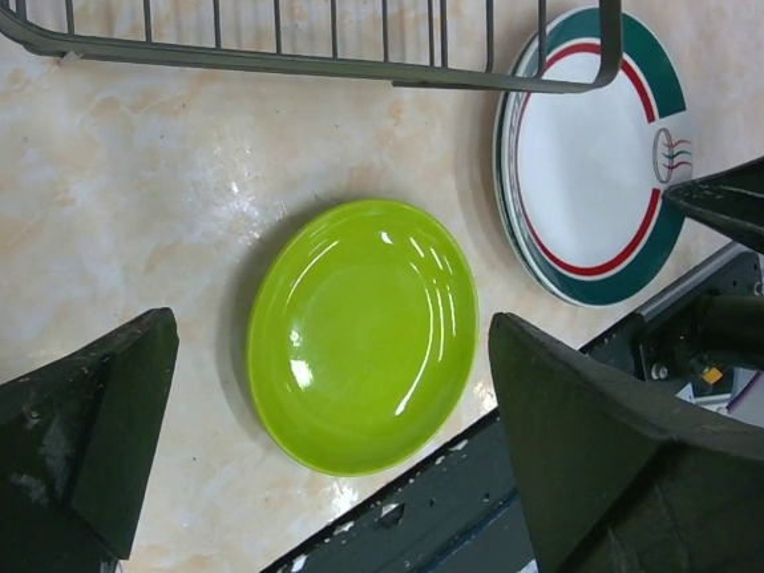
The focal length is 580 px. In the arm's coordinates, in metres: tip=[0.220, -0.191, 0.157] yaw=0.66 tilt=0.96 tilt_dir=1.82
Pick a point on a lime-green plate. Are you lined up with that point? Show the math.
Lime-green plate: at (364, 334)
Where the gripper would land, going straight down: (176, 289)
Offset right in the image ≈ 0.105 m
Offset up in the image ≈ -0.028 m
Image right, in the arm's axes = (cos(yaw), sin(yaw)) = (cos(0.66), sin(0.66)) = (0.790, 0.613)
Image up, in the arm's axes = (-sin(yaw), cos(yaw)) = (-0.613, 0.790)
Move = offset right * image right + offset up * image up = 0.105 * (0.790, 0.613) + (-0.028) * (-0.613, 0.790) = (0.100, 0.042) m
Target = tip + move = (0.220, -0.191) + (0.100, 0.042) = (0.320, -0.149) m
Length of the move = sqrt(0.100^2 + 0.042^2) = 0.108 m
Lined up (within 0.02 m)? 0.108 >= 0.02, so no
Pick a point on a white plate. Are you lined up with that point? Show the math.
White plate: at (586, 154)
Where the gripper would land, going straight down: (176, 289)
Offset right in the image ≈ 0.284 m
Offset up in the image ≈ 0.086 m
Image right, in the arm's axes = (cos(yaw), sin(yaw)) = (cos(0.66), sin(0.66)) = (0.790, 0.613)
Image up, in the arm's axes = (-sin(yaw), cos(yaw)) = (-0.613, 0.790)
Move = offset right * image right + offset up * image up = 0.284 * (0.790, 0.613) + 0.086 * (-0.613, 0.790) = (0.172, 0.242) m
Target = tip + move = (0.220, -0.191) + (0.172, 0.242) = (0.392, 0.051) m
Length of the move = sqrt(0.172^2 + 0.242^2) = 0.297 m
Lined up (within 0.02 m)? 0.297 >= 0.02, so no
